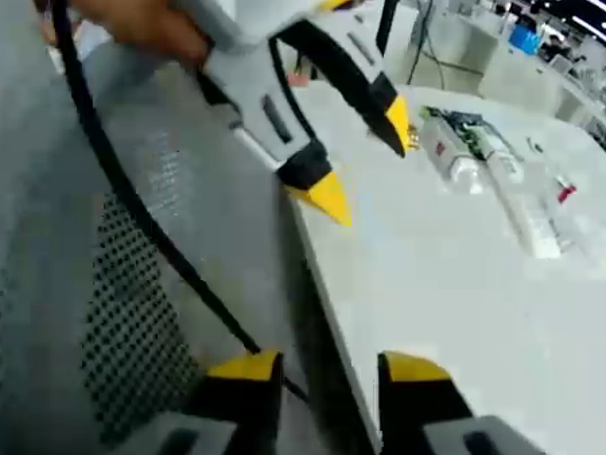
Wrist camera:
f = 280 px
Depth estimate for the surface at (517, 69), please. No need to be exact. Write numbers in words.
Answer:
one hundred eighty-nine centimetres
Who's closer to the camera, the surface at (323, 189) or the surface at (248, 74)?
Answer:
the surface at (248, 74)
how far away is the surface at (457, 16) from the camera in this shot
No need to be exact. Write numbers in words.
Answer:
two hundred thirty-nine centimetres
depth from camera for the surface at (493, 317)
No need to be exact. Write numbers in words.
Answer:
seventeen centimetres
